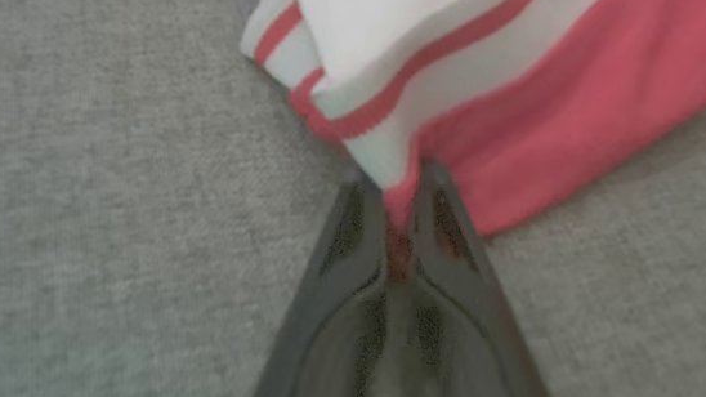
Estimate depth: the spot at [407, 133]. [inches] Answer in a sentence. I'd estimate 3.8 in.
Under 2.3 in from the camera, the spot at [619, 49]? no
Length of the straight line joining the spot at [41, 232] and the spot at [407, 133], in inches? Tell me briefly. Roughly 2.1 in in a straight line.
In this photo, does the spot at [79, 230] lie less than 9 in from the point the shot was taken from? yes
the depth at the spot at [238, 112], in inches? Tell me briefly. 4.1 in.
